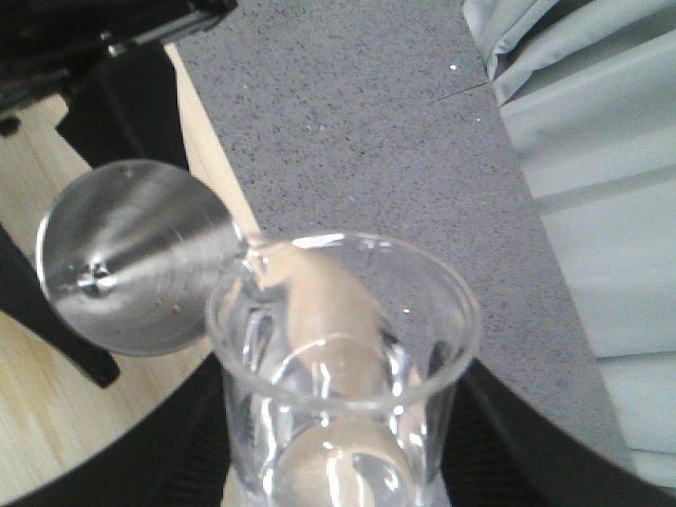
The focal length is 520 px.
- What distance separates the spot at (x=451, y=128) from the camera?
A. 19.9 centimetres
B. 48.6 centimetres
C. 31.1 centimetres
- B
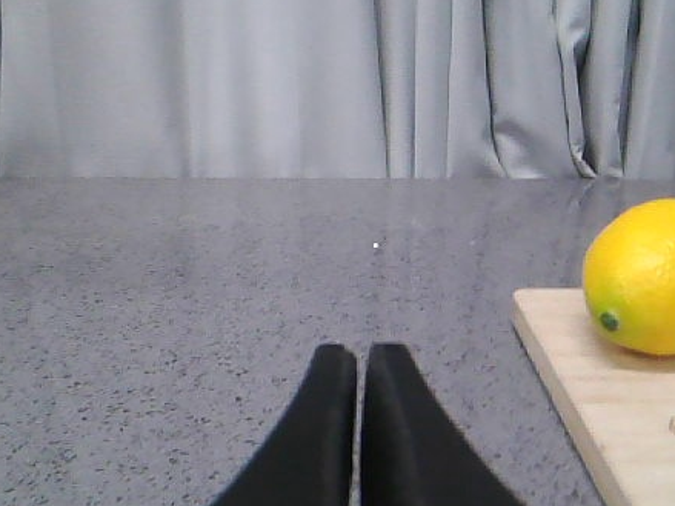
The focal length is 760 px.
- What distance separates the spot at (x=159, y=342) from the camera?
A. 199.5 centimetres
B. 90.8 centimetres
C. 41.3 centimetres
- C
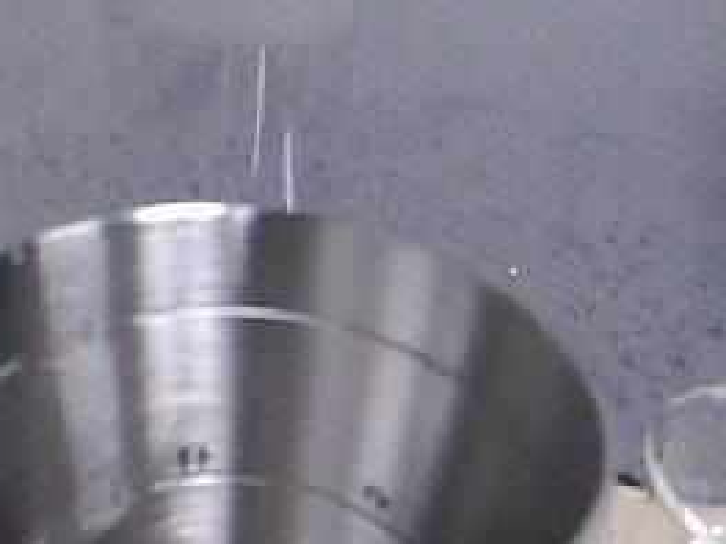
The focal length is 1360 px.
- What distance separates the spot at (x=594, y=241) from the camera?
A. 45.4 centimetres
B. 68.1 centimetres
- A
